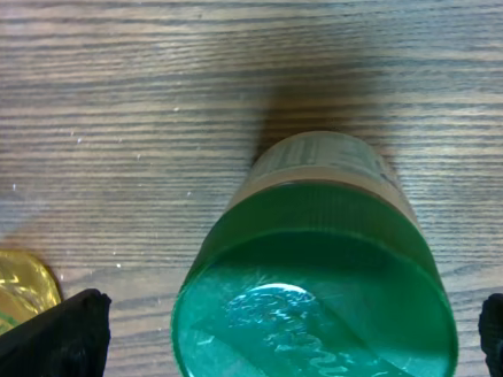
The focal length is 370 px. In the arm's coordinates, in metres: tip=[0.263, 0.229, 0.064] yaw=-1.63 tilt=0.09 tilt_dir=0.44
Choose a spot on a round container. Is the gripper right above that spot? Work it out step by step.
Round container: pixel (312, 305)
Spot straight below the gripper: (302, 312)
Error right in the image ≈ 0.003 m
Error up in the image ≈ 0.018 m
Image right, in the arm's axes = (cos(yaw), sin(yaw)) = (cos(-1.63), sin(-1.63)) = (-0.059, -0.998)
Image up, in the arm's axes = (-sin(yaw), cos(yaw)) = (0.998, -0.059)
Move = error right × image right + error up × image up = 0.003 × (-0.059, -0.998) + 0.018 × (0.998, -0.059) = (0.018, -0.004) m
New position = tip + move = (0.263, 0.229) + (0.018, -0.004) = (0.281, 0.225) m
Length of the move = √(0.018² + (-0.004)²) = 0.018 m
Lined up (within 0.02 m)? 0.018 < 0.02, so yes
